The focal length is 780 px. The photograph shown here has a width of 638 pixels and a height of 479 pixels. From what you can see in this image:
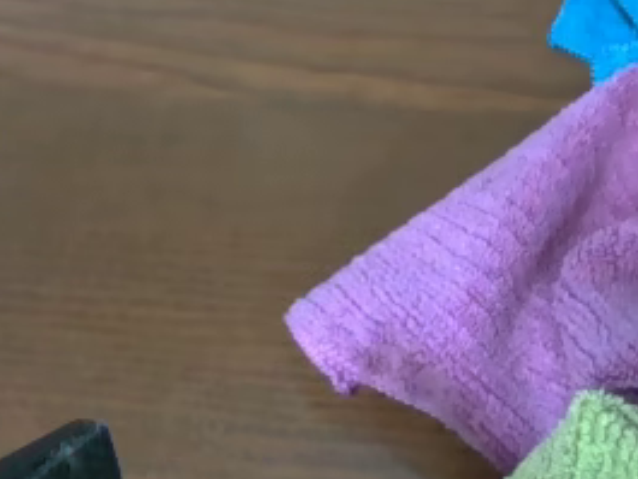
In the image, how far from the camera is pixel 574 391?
0.191 metres

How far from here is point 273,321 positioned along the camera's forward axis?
10.19 inches

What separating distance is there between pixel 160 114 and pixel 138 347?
0.105 meters

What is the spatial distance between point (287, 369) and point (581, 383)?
93 millimetres

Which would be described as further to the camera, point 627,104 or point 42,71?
point 42,71

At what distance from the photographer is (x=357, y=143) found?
0.303 metres

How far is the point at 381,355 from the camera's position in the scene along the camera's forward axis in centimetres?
22.4

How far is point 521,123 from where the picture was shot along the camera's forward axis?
0.300 m

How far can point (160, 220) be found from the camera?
29.0cm

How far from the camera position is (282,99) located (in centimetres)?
32.3

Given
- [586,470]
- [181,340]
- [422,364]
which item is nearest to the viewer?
[586,470]

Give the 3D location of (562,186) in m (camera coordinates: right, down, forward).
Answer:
(0.072, -0.016, 0.225)

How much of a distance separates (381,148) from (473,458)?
12.7 cm

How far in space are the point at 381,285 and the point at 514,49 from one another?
0.504ft

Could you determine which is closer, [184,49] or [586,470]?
[586,470]

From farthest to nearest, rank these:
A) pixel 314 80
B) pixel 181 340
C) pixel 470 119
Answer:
1. pixel 314 80
2. pixel 470 119
3. pixel 181 340

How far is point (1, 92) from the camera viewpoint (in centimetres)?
34.1

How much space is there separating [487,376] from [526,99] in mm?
142

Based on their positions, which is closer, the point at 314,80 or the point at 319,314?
the point at 319,314

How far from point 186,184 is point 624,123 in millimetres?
158

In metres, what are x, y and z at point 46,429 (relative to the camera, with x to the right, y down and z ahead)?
(-0.075, 0.054, 0.246)

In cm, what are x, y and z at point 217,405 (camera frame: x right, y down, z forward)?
(-2.8, 4.8, 24.3)

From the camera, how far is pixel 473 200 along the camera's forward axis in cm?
23.2
